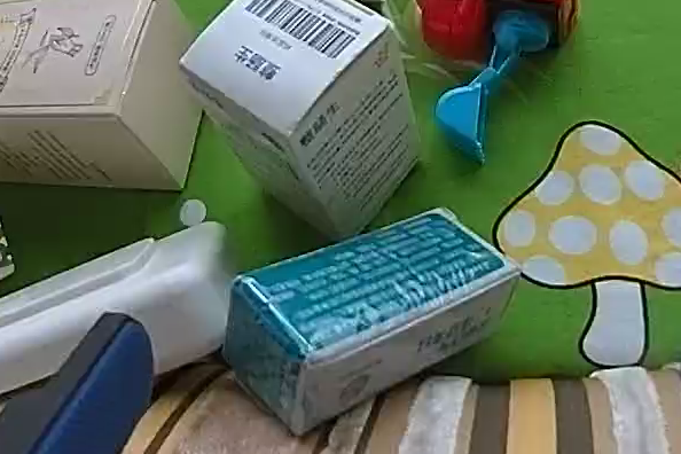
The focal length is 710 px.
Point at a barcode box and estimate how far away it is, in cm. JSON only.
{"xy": [312, 98], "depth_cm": 15.5}
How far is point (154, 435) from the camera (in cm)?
14.0
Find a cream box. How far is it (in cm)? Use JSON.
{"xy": [65, 86], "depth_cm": 19.4}
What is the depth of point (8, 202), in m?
0.24
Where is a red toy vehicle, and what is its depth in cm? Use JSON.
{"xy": [493, 0], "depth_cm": 22.0}
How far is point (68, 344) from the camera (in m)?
0.15
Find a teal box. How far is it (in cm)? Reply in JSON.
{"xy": [369, 315], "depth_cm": 14.6}
